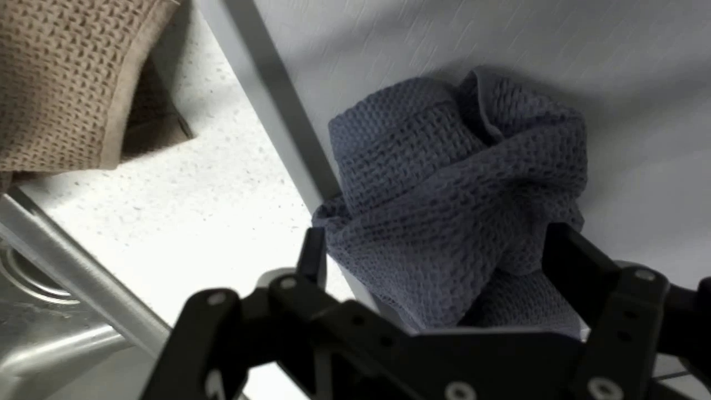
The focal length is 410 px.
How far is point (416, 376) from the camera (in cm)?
7.3
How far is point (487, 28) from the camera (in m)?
0.19
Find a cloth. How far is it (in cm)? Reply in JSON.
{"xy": [455, 211], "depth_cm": 16.5}
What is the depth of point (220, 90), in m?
0.22
